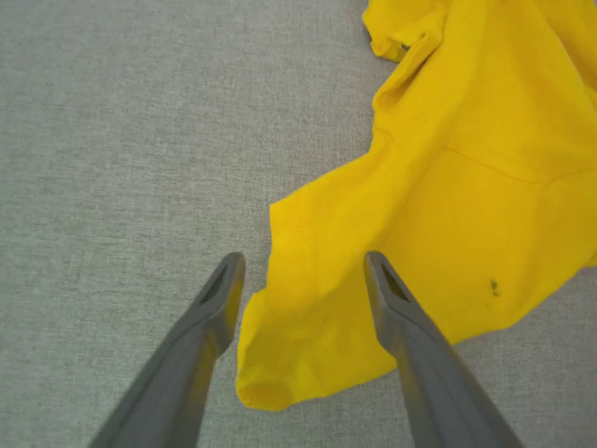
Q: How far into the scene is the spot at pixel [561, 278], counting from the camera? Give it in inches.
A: 5.5 in or so.
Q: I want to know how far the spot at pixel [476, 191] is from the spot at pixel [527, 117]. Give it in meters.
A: roughly 0.056 m
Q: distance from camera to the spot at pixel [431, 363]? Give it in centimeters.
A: 6.4 cm from the camera.
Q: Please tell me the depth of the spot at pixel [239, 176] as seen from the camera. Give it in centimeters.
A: The depth is 15.0 cm.
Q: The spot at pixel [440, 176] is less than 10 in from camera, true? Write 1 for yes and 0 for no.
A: 1
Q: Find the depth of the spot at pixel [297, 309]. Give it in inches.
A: Its depth is about 4.6 in.
